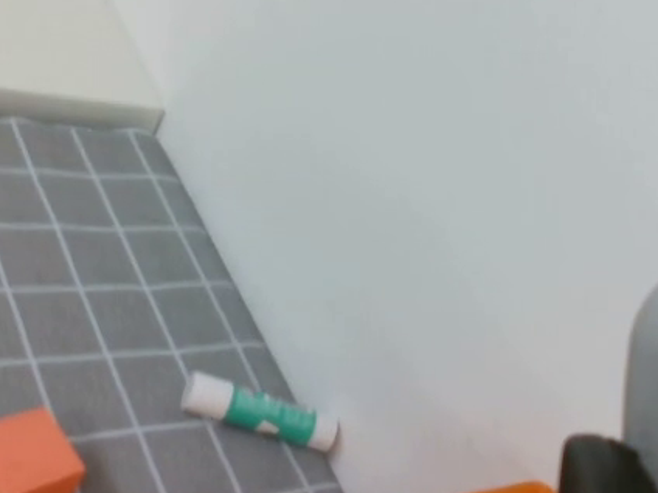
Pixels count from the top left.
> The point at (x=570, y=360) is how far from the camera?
about 41.2 cm
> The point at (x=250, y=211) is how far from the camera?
about 61.2 cm
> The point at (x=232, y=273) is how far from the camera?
about 62.5 cm
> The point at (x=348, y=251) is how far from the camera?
about 53.2 cm
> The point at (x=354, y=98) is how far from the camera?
about 53.2 cm
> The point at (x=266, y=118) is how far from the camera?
about 60.1 cm
